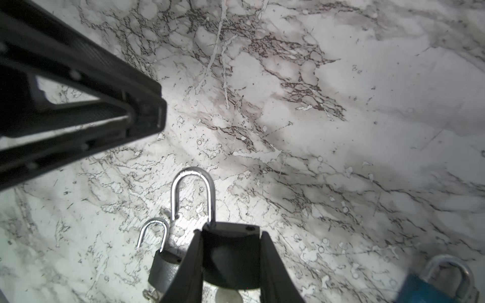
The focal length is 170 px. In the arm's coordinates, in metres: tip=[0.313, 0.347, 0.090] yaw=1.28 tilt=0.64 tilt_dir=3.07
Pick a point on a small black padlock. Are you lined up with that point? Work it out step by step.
Small black padlock: at (165, 263)
Where the gripper would land, going straight down: (233, 242)
Gap right in the picture: about -0.078 m
Gap up in the picture: about -0.044 m
Picture right, in the arm's axes = (cos(yaw), sin(yaw)) = (cos(1.28), sin(1.28)) = (0.287, 0.958)
Picture up, in the arm's axes = (-sin(yaw), cos(yaw)) = (-0.958, 0.287)
Move = gap right * picture right + gap up * picture up = -0.078 * (0.287, 0.958) + (-0.044) * (-0.958, 0.287) = (0.020, -0.087) m
Goal = tip + move = (0.313, 0.347) + (0.020, -0.087) = (0.333, 0.260) m
Distance to move = sqrt(0.020^2 + (-0.087)^2) = 0.089 m
Lined up (within 0.02 m)? 0.089 >= 0.02, so no
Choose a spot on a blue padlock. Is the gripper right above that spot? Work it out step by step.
Blue padlock: at (418, 292)
Where the gripper would land, going straight down: (233, 242)
Gap right in the picture: about 0.134 m
Gap up in the picture: about -0.050 m
Picture right, in the arm's axes = (cos(yaw), sin(yaw)) = (cos(1.28), sin(1.28)) = (0.287, 0.958)
Picture up, in the arm's axes = (-sin(yaw), cos(yaw)) = (-0.958, 0.287)
Move = gap right * picture right + gap up * picture up = 0.134 * (0.287, 0.958) + (-0.050) * (-0.958, 0.287) = (0.086, 0.114) m
Goal = tip + move = (0.313, 0.347) + (0.086, 0.114) = (0.399, 0.461) m
Distance to move = sqrt(0.086^2 + 0.114^2) = 0.143 m
Lined up (within 0.02 m)? 0.143 >= 0.02, so no
